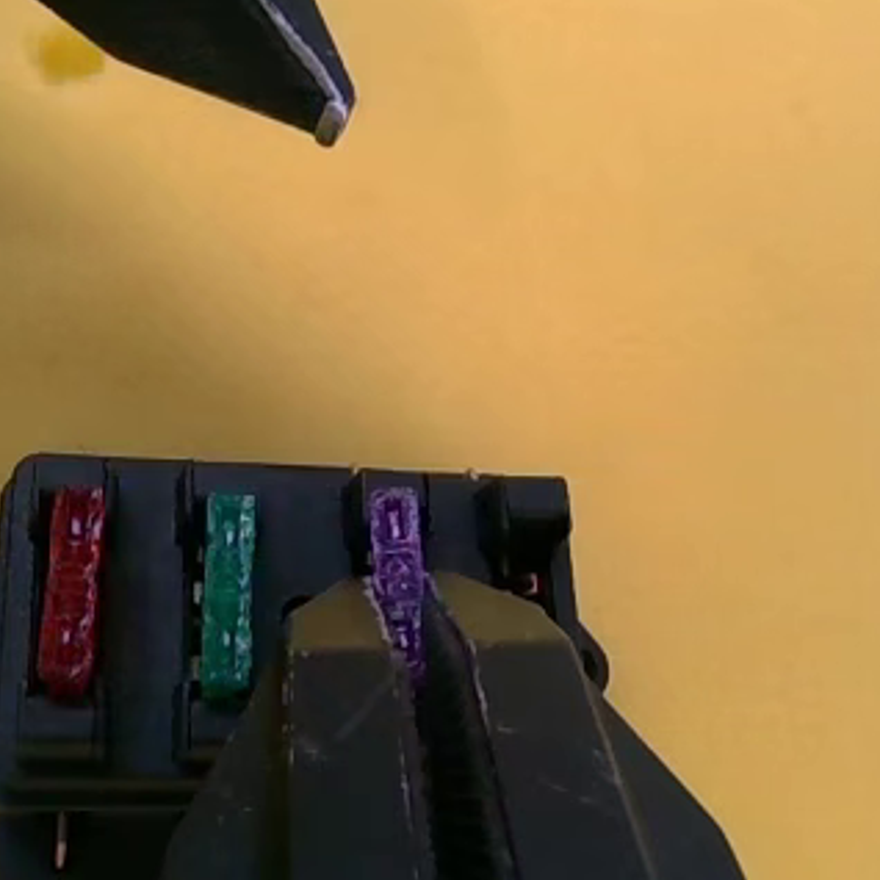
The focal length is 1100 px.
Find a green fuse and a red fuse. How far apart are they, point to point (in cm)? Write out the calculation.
Green fuse: at (228, 599), depth ≈ 11.9 cm
Red fuse: at (78, 507), depth ≈ 12.0 cm
Difference in the image plane ≈ 1.9 cm
Depth difference = 12.0 − 11.9 = 0.1 cm
Straight-line distance = √(difference in the image plane² + depth difference²) = √(1.9² + 0.1²) = 1.9 cm
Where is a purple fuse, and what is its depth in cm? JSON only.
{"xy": [394, 513], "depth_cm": 11.3}
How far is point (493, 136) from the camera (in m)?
0.17
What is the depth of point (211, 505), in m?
0.12
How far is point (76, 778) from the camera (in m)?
0.11
